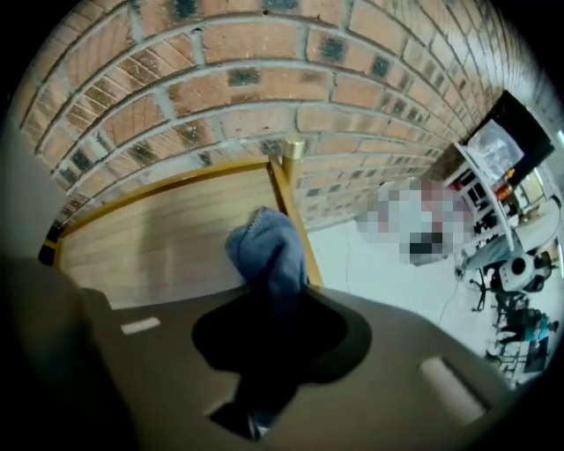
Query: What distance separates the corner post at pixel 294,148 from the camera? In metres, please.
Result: The depth is 0.132 metres.
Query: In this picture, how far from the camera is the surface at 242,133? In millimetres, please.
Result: 199 millimetres from the camera.
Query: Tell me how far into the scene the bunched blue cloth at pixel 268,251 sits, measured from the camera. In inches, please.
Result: 4.2 inches or so.
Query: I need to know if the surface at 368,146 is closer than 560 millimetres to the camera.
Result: yep
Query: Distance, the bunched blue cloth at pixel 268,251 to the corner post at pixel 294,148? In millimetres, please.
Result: Somewhere around 110 millimetres.
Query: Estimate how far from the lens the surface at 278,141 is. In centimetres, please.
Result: It's roughly 23.3 centimetres from the lens.
